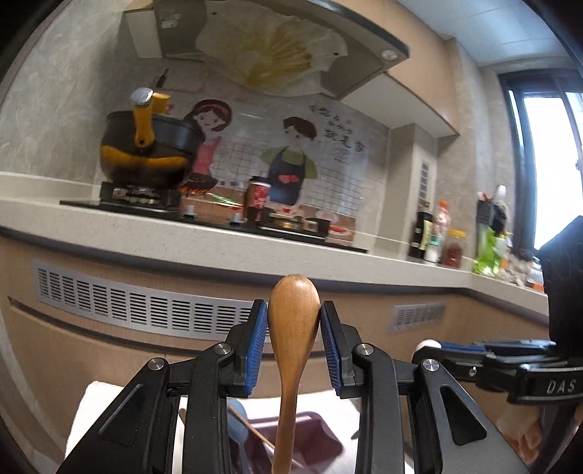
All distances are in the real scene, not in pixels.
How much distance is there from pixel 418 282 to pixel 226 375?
1.670ft

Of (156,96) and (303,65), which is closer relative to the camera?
(156,96)

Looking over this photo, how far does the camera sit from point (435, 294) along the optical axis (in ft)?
1.794

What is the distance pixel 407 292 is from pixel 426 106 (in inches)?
33.05

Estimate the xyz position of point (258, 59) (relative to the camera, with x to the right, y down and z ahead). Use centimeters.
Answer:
(-12.0, -66.1, 58.2)

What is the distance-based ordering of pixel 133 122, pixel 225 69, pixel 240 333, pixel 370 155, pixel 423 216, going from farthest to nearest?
pixel 370 155, pixel 423 216, pixel 225 69, pixel 133 122, pixel 240 333

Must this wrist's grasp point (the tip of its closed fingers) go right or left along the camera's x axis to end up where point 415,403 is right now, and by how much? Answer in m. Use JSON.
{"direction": "right", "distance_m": 0.045}

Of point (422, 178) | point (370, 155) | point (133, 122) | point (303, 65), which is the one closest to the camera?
point (133, 122)

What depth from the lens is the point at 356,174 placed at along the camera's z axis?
3.403ft

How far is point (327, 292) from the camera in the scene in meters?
0.404

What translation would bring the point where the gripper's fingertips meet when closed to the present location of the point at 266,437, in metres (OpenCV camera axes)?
(-0.034, 0.224, 0.091)

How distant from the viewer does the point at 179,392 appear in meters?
0.061

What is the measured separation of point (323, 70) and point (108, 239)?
35.88 inches

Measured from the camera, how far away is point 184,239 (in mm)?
281

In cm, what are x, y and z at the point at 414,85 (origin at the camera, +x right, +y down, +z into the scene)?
(52.0, -69.0, 66.6)

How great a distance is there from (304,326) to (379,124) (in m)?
1.259

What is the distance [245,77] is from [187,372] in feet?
3.128

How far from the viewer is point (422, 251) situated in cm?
88.4

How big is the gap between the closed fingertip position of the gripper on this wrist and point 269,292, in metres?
0.240

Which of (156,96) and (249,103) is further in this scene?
(249,103)

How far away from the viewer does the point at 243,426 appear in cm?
20.6

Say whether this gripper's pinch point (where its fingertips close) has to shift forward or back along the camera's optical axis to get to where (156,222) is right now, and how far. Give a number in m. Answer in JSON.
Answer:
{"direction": "forward", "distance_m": 0.133}

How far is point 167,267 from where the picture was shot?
0.300 m

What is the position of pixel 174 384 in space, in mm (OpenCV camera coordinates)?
(-42, 49, 61)

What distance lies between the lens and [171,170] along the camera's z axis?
0.454 metres

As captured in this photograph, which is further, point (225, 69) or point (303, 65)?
point (225, 69)

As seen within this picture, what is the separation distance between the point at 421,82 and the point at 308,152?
2.159 feet
